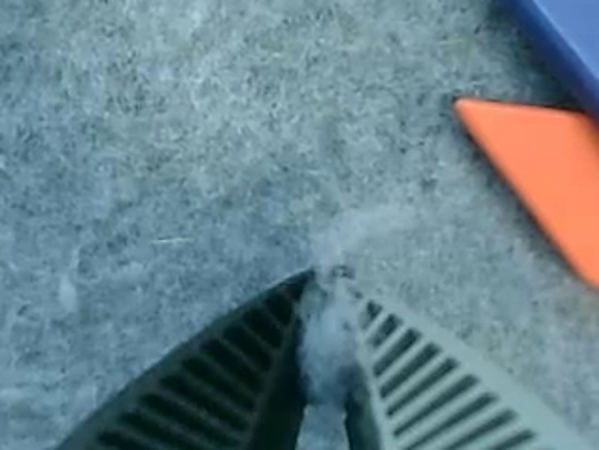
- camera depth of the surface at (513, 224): 5.3 in
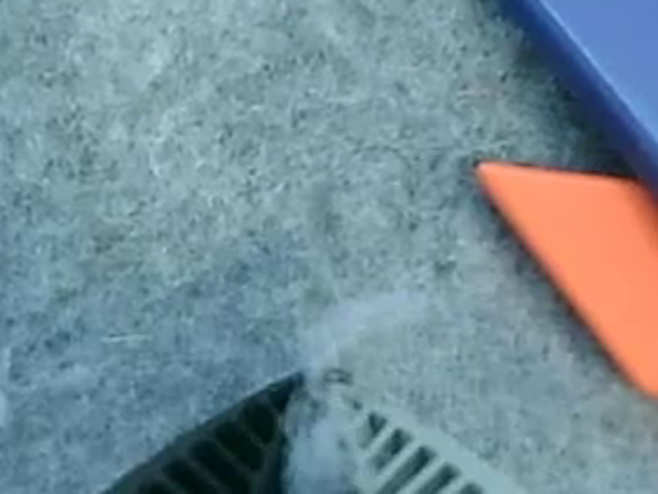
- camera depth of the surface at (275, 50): 5.9 in
